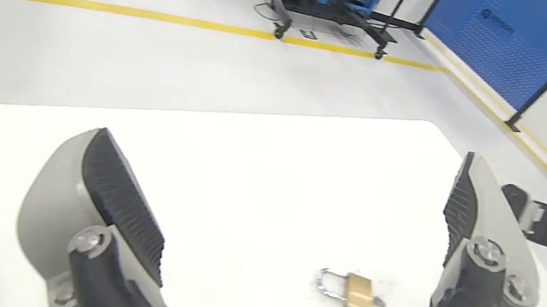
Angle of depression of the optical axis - 45°
